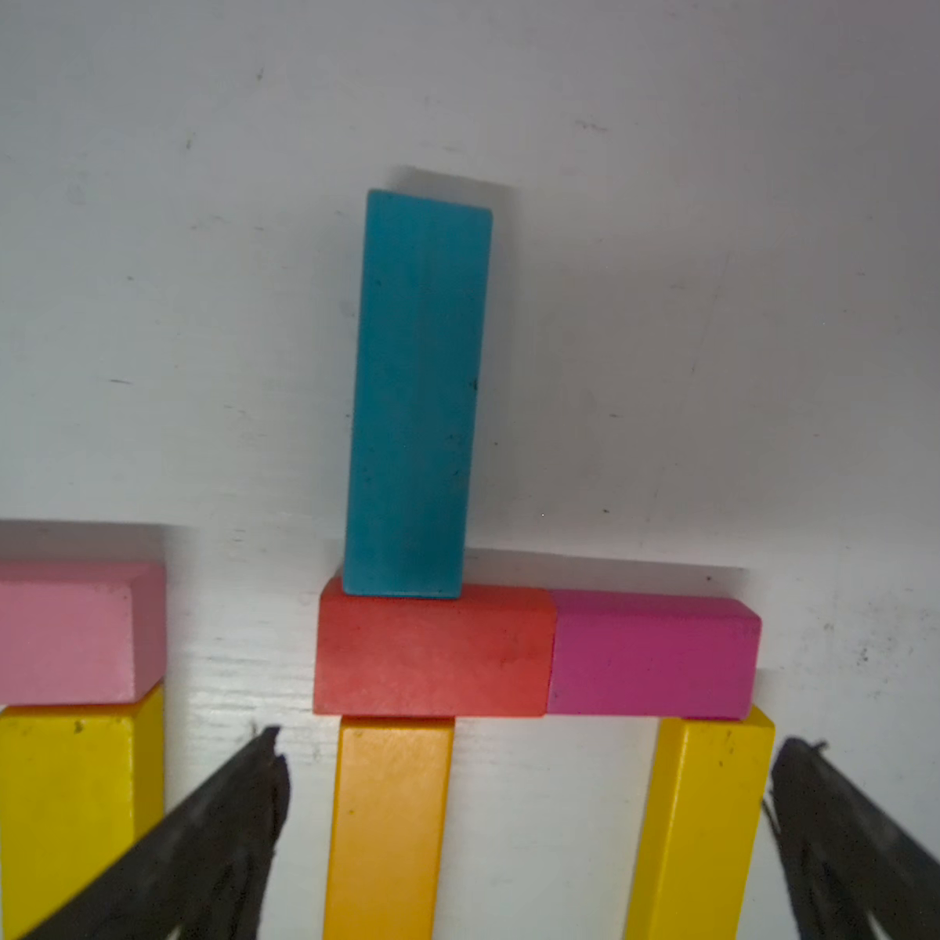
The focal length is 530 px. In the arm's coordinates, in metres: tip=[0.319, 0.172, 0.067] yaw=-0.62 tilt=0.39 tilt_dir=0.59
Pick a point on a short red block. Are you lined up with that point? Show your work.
Short red block: at (413, 641)
Going straight down, the gripper lands at: (488, 662)
Offset right in the image ~ -0.019 m
Offset up in the image ~ 0.006 m
Image right, in the arm's axes = (cos(yaw), sin(yaw)) = (cos(-0.62), sin(-0.62)) = (0.814, -0.581)
Image up, in the arm's axes = (-sin(yaw), cos(yaw)) = (0.581, 0.814)
Move = offset right * image right + offset up * image up = -0.019 * (0.814, -0.581) + 0.006 * (0.581, 0.814) = (-0.012, 0.016) m
Target = tip + move = (0.319, 0.172) + (-0.012, 0.016) = (0.307, 0.188) m
Distance to move = sqrt((-0.012)**2 + 0.016**2) = 0.02000 m
Lined up (within 0.02 m)? 0.02000 >= 0.02, so no
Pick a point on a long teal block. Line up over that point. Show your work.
Long teal block: at (415, 390)
Going straight down, the gripper lands at: (488, 662)
Offset right in the image ~ -0.018 m
Offset up in the image ~ 0.065 m
Image right, in the arm's axes = (cos(yaw), sin(yaw)) = (cos(-0.62), sin(-0.62)) = (0.814, -0.581)
Image up, in the arm's axes = (-sin(yaw), cos(yaw)) = (0.581, 0.814)
Move = offset right * image right + offset up * image up = -0.018 * (0.814, -0.581) + 0.065 * (0.581, 0.814) = (0.023, 0.063) m
Target = tip + move = (0.319, 0.172) + (0.023, 0.063) = (0.342, 0.235) m
Distance to move = sqrt(0.023**2 + 0.063**2) = 0.067 m
Lined up to begin with (within 0.02 m)? 0.067 >= 0.02, so no
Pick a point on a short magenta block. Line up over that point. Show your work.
Short magenta block: at (651, 655)
Going straight down, the gripper lands at: (488, 662)
Offset right in the image ~ 0.045 m
Offset up in the image ~ -0.001 m
Image right, in the arm's axes = (cos(yaw), sin(yaw)) = (cos(-0.62), sin(-0.62)) = (0.814, -0.581)
Image up, in the arm's axes = (-sin(yaw), cos(yaw)) = (0.581, 0.814)
Move = offset right * image right + offset up * image up = 0.045 * (0.814, -0.581) + (-0.001) * (0.581, 0.814) = (0.036, -0.027) m
Target = tip + move = (0.319, 0.172) + (0.036, -0.027) = (0.355, 0.145) m
Distance to move = sqrt(0.036**2 + (-0.027)**2) = 0.045 m
Lined up to begin with (within 0.02 m)? 0.045 >= 0.02, so no
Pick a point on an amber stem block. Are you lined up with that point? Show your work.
Amber stem block: at (386, 822)
Going straight down, the gripper lands at: (488, 662)
Offset right in the image ~ -0.027 m
Offset up in the image ~ -0.040 m
Image right, in the arm's axes = (cos(yaw), sin(yaw)) = (cos(-0.62), sin(-0.62)) = (0.814, -0.581)
Image up, in the arm's axes = (-sin(yaw), cos(yaw)) = (0.581, 0.814)
Move = offset right * image right + offset up * image up = -0.027 * (0.814, -0.581) + (-0.040) * (0.581, 0.814) = (-0.045, -0.017) m
Target = tip + move = (0.319, 0.172) + (-0.045, -0.017) = (0.274, 0.155) m
Distance to move = sqrt((-0.045)**2 + (-0.017)**2) = 0.048 m
Lined up (within 0.02 m)? 0.048 >= 0.02, so no
